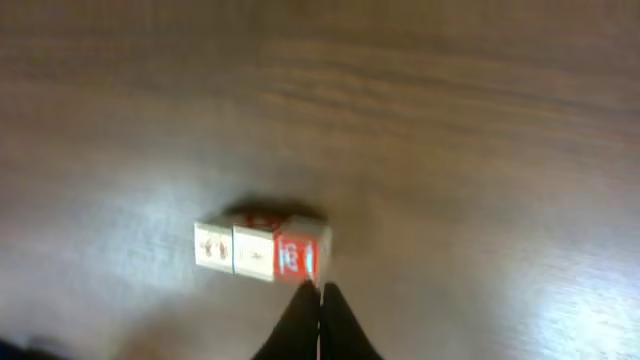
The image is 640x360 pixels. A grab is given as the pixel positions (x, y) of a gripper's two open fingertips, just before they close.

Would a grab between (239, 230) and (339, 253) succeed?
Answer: No

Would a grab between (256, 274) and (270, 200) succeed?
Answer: Yes

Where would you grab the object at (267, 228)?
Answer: [[246, 276], [285, 197]]

